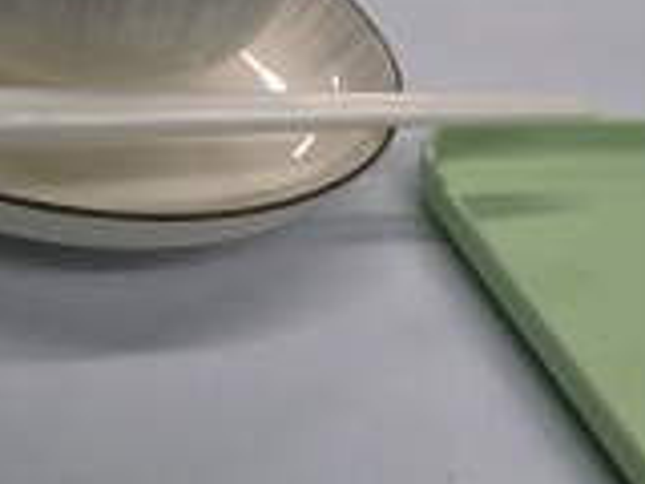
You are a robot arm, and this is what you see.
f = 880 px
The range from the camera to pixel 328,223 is twenty-five centimetres.
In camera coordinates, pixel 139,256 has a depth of twenty-two centimetres.
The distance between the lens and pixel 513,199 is twenty-eight centimetres.
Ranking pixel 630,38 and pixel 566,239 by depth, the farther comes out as pixel 630,38.
